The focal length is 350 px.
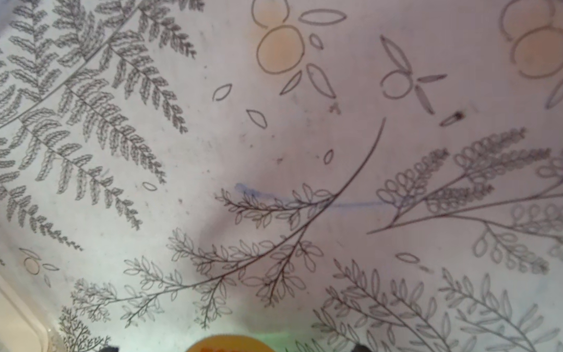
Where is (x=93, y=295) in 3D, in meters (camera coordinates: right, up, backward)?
(-0.074, -0.044, -0.129)

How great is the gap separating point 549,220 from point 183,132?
0.10 metres

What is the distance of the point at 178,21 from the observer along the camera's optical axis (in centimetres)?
9.7

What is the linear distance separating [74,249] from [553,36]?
15.3cm

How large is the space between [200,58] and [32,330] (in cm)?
13.2

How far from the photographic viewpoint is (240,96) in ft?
0.33

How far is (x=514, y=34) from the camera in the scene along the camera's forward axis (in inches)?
3.37

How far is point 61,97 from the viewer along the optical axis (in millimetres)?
109

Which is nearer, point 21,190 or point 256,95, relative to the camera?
point 256,95

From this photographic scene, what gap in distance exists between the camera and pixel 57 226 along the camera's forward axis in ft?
0.41

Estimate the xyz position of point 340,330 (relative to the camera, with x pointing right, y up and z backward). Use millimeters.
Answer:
(17, -45, -113)

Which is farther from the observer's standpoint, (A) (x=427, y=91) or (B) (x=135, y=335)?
(B) (x=135, y=335)

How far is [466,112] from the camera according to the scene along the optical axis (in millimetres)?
91

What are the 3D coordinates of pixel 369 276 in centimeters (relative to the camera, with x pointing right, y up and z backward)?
(2.5, -2.7, -10.7)

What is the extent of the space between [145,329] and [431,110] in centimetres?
11.8

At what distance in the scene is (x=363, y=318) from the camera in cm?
11.1

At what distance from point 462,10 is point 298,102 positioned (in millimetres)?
42

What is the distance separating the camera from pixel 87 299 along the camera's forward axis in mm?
130

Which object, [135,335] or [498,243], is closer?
[498,243]

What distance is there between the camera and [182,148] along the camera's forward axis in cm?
10.7

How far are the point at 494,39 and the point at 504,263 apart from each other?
5.2 cm
